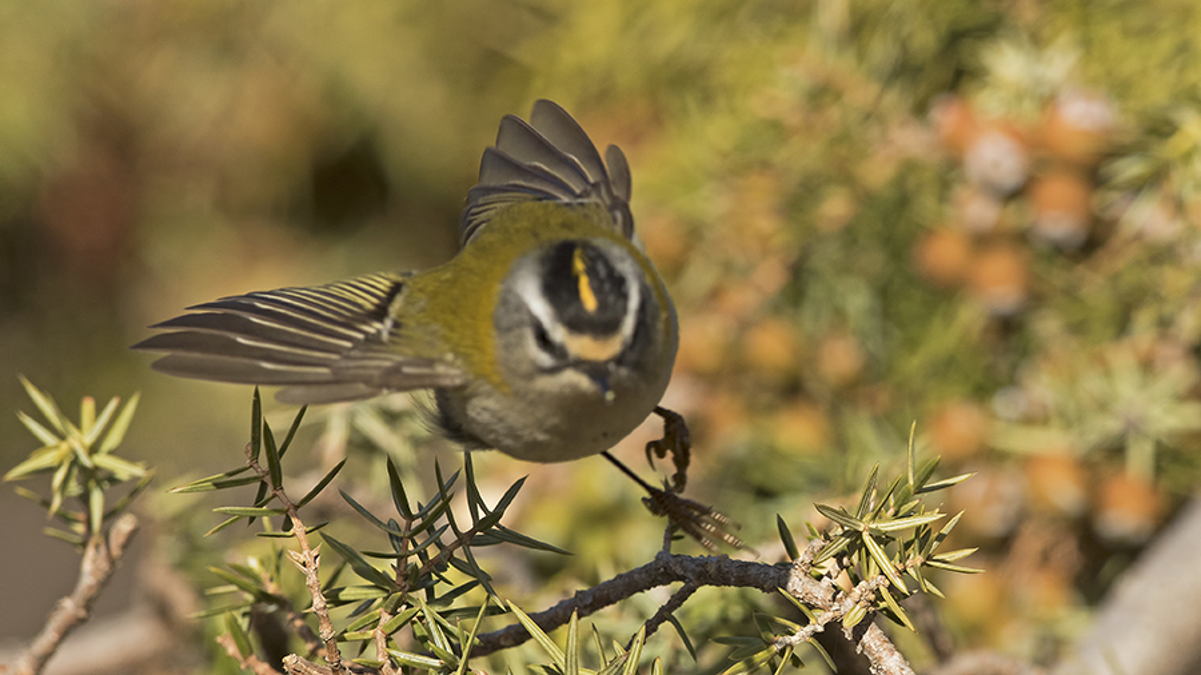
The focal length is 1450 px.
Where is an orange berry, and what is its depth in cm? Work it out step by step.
Position in the image: (1061, 207)
Edge pixels: (1058, 170), (1066, 247)
Size in the image = √((1066 - 1058)² + (247 - 170)²) = 77 px
Real size ≈ 1.3 cm
Distance from the camera = focal length · real size / size in the image = 1450 · 1.3 / 77 = 24.5 cm
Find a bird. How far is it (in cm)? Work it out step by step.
Position in the image: (482, 315)
Edge pixels: (134, 347), (666, 291)
Size in the image = √((666 - 134)² + (347 - 291)²) = 535 px
Real size ≈ 7.1 cm
Distance from the camera = focal length · real size / size in the image = 1450 · 7.1 / 535 = 19.2 cm
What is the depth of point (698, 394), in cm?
26.2
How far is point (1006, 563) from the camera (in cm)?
23.6
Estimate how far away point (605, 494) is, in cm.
24.4
